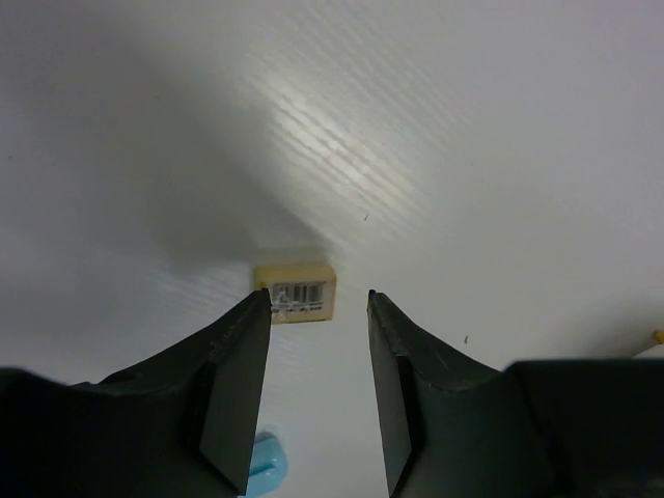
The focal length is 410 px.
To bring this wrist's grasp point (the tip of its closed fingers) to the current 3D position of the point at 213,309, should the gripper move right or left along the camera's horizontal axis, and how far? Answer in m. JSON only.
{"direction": "left", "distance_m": 0.044}

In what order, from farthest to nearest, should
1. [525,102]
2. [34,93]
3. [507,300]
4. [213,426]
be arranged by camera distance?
1. [507,300]
2. [525,102]
3. [34,93]
4. [213,426]

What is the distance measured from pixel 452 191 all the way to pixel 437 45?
0.060 m

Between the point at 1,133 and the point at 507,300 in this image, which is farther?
the point at 507,300

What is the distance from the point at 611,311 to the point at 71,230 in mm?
289

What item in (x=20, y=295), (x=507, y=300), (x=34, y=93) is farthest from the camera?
(x=507, y=300)

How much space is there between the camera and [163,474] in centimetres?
6.5

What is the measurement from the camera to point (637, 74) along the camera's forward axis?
0.185 meters

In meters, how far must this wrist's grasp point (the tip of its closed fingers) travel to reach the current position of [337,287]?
0.034

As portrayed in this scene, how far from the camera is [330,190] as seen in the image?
0.535 feet

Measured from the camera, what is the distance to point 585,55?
0.173 metres

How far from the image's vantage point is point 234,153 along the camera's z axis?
146 millimetres

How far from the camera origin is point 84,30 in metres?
0.120

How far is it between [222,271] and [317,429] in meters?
0.106

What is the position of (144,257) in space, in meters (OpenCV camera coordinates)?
(-0.071, 0.003, 0.151)

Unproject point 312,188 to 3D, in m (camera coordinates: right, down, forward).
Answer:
(-0.009, -0.024, 0.160)

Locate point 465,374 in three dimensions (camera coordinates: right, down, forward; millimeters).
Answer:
(23, 22, 73)

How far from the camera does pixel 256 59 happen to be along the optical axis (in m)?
0.137

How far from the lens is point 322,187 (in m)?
0.161

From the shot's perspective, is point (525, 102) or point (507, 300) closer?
point (525, 102)

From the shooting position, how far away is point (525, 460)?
0.038 m

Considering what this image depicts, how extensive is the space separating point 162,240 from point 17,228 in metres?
0.045

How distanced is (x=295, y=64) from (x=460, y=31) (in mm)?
65

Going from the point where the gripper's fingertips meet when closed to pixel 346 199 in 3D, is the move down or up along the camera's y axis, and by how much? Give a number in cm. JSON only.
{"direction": "up", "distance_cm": 3.9}

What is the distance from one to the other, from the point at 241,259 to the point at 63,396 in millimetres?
122

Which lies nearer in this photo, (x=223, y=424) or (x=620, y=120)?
(x=223, y=424)

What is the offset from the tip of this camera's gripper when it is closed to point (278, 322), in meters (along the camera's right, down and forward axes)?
(-0.017, 0.011, 0.018)
